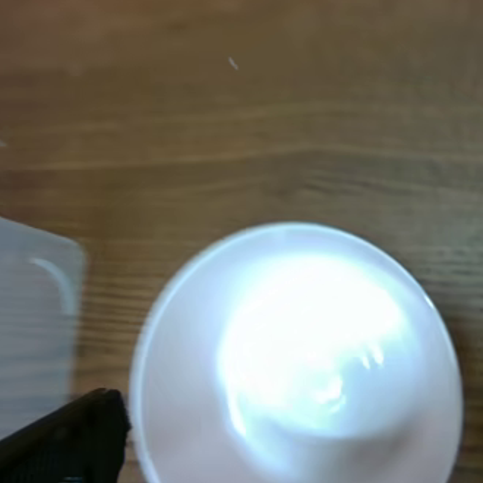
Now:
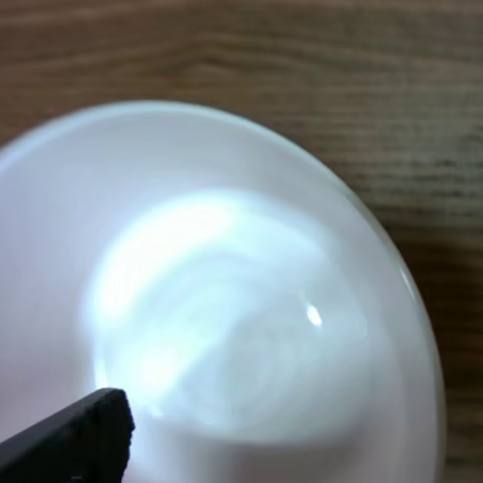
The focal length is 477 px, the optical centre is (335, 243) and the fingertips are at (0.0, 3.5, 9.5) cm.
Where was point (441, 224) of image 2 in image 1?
[457, 291]
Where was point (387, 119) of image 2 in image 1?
[421, 225]
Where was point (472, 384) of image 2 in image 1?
[479, 395]
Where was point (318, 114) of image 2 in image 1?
[378, 222]
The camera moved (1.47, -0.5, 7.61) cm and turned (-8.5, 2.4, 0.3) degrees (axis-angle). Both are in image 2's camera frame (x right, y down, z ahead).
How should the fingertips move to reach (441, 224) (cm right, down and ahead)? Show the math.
Same point in image 1: (457, 291)
Lens distortion: small
Without the rotation = (457, 291) rotated by (8.5, -2.4, -0.3) degrees = (436, 219)
Shift in x = 436 - 441 = -5 px, too small to triangulate
Depth ~ 12.8 cm
Right of the camera = (x - centre x) * depth / focal length = (441 - 335) * 12.8 / 477 = 2.8 cm
Down from the camera = (y - centre y) * depth / focal length = (224 - 243) * 12.8 / 477 = -0.5 cm
From the fingertips = (right, down, depth) - fingertips = (2.8, -0.5, 12.8) - (0.0, 3.5, 9.5) = (2.8, -4.0, 3.3) cm
If I closed now, would that point be between the fingertips? no
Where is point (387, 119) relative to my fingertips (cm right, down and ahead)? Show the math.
Same point in image 1: (421, 225)
Lens distortion: small
Without the rotation = (421, 225) rotated by (8.5, -2.4, -0.3) degrees = (401, 153)
Shift in y = 153 - 119 = 34 px
Pixels from centre = 153 - 243 = -90 px
Depth = (focal length * move down - pixels from centre * move ahead) / shift = (477 * (-0.5) - (-90) * 7.61) / 34 = (-238.5 - (-684.9)) / 34 = 446.4 / 34 = 13.1 cm
Right of the camera = (x - centre x) * depth / focal length = (387 - 335) * 13.1 / 477 = 1.4 cm
Down from the camera = (y - centre y) * depth / focal length = (119 - 243) * 13.1 / 477 = -3.4 cm
From the fingertips = (right, down, depth) - fingertips = (1.4, -3.4, 13.1) - (0.0, 3.5, 9.5) = (1.4, -6.9, 3.6) cm
If I closed now, would that point be between the fingertips? no
